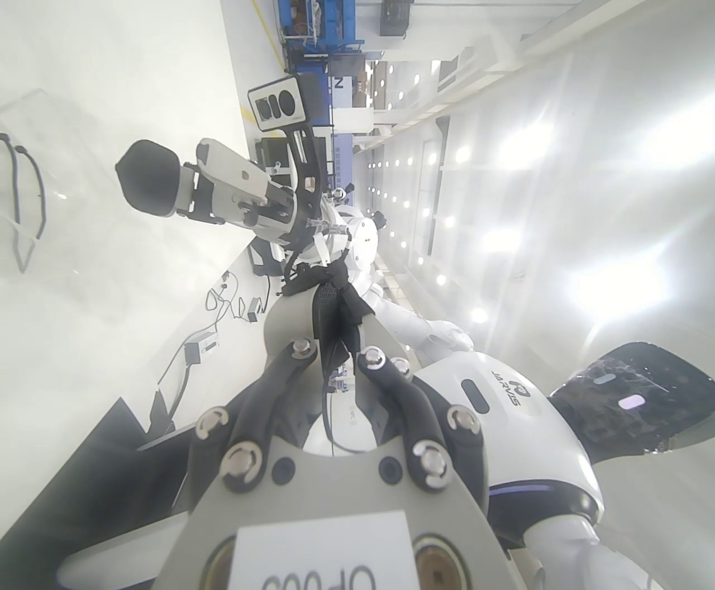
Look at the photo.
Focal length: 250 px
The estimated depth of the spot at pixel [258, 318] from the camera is 2.8 metres.
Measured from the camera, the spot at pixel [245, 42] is 2.9 metres away.
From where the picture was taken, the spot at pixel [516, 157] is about 3.9 metres away.
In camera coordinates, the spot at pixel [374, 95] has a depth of 5.8 metres.
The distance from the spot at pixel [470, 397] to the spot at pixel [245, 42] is 4.1 metres.
